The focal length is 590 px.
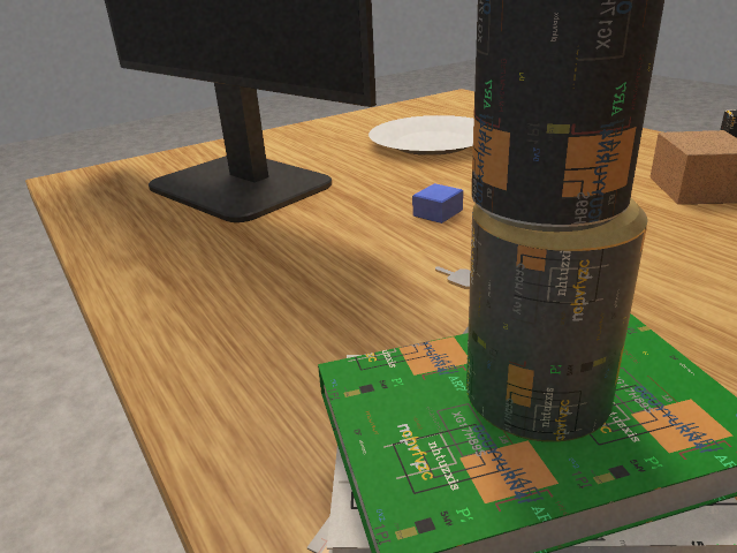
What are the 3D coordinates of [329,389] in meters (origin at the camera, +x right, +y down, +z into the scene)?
(-0.021, 0.063, 0.328)

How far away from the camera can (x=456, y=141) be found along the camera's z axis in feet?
3.051

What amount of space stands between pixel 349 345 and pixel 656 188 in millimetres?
477

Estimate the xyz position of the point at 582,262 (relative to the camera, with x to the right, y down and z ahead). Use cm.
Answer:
(8.4, -0.6, 23.3)

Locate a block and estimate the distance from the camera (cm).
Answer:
(438,203), 65.7 cm

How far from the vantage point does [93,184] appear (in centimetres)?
85.0

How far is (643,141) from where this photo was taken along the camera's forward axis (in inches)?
35.14

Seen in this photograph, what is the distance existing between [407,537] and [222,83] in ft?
2.084

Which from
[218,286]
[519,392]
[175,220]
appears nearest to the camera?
[519,392]

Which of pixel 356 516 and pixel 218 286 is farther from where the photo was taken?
pixel 218 286

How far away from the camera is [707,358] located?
43.3 cm

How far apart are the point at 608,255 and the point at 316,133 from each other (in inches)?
33.59

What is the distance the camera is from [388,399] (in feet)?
1.045

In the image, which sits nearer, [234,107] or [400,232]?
[400,232]

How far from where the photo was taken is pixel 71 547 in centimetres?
128.1

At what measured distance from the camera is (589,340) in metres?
0.252

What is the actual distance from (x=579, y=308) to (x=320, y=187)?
1.847 feet

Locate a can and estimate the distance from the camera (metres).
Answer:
(549, 323), 0.249 metres

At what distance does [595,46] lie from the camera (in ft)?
0.648

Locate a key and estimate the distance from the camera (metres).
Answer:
(456, 277), 0.552 metres

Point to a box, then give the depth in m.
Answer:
(697, 166), 0.655 m
